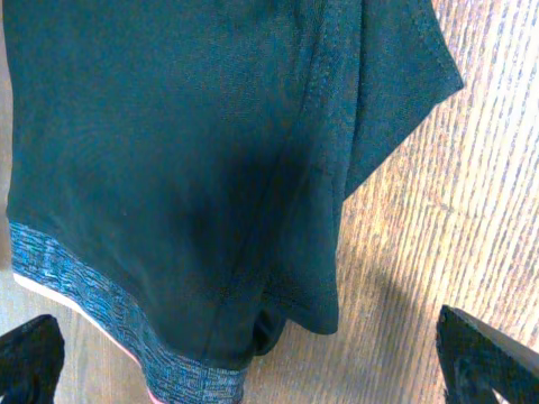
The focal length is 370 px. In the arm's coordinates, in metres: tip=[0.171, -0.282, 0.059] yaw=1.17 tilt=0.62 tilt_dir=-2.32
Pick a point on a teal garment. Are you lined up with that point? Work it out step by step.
Teal garment: at (213, 112)
Going straight down, the gripper lands at: (308, 270)
Error right in the picture ≈ -0.043 m
Error up in the picture ≈ 0.057 m
Picture right, in the arm's axes = (cos(yaw), sin(yaw)) = (cos(1.17), sin(1.17)) = (0.390, 0.921)
Picture up, in the arm's axes = (-sin(yaw), cos(yaw)) = (-0.921, 0.390)
Move = error right · picture right + error up · picture up = -0.043 · (0.390, 0.921) + 0.057 · (-0.921, 0.390) = (-0.069, -0.017) m
Goal = tip + move = (0.171, -0.282) + (-0.069, -0.017) = (0.102, -0.299) m
Distance to move = √((-0.069)² + (-0.017)²) = 0.071 m
Lined up (within 0.02 m)? 0.071 ≥ 0.02, so no
